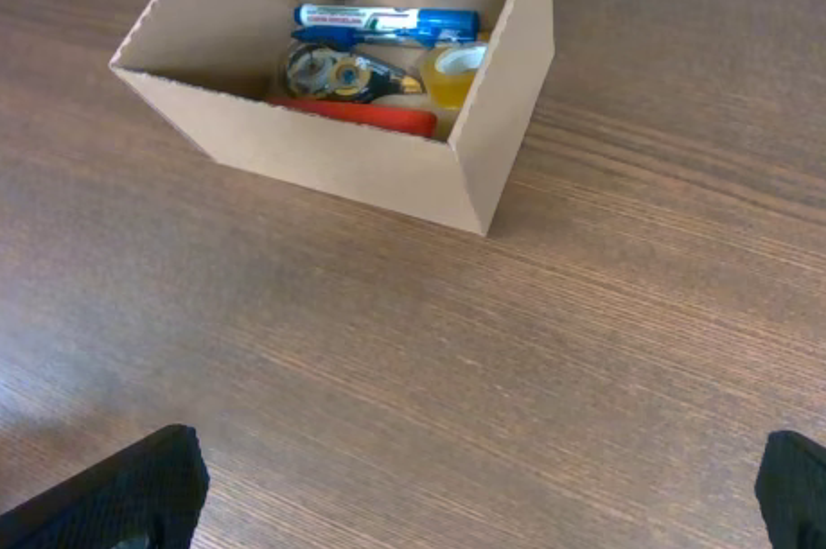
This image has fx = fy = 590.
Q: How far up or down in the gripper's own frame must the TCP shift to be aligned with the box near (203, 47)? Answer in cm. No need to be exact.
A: 3 cm up.
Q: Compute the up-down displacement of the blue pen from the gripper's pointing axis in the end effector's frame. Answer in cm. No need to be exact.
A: 4 cm up.
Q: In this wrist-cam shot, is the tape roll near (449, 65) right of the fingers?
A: No.
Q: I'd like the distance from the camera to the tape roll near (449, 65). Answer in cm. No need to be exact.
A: About 36 cm.
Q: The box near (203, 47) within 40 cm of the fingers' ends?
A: Yes.
